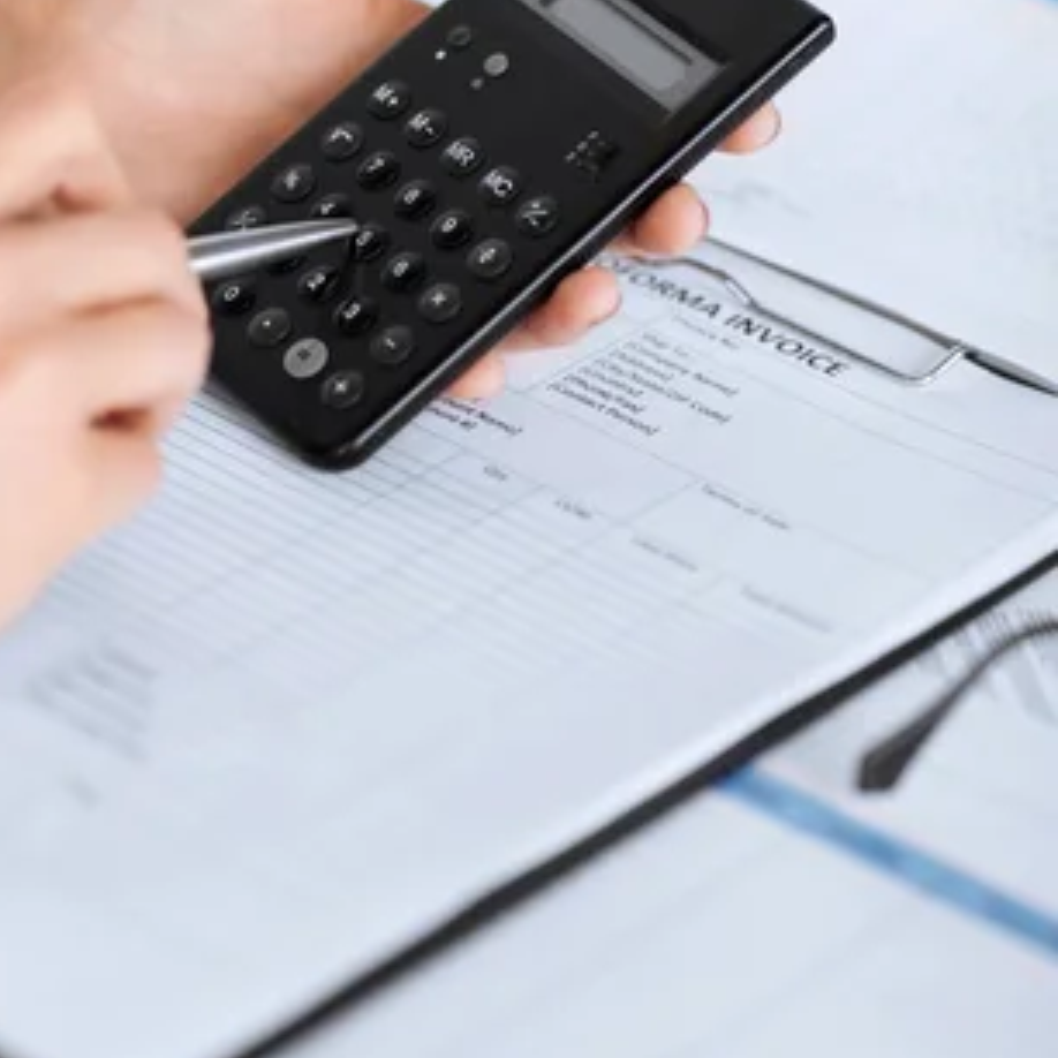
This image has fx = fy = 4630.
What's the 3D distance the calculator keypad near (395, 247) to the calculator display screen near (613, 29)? 64 mm
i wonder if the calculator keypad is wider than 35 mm yep
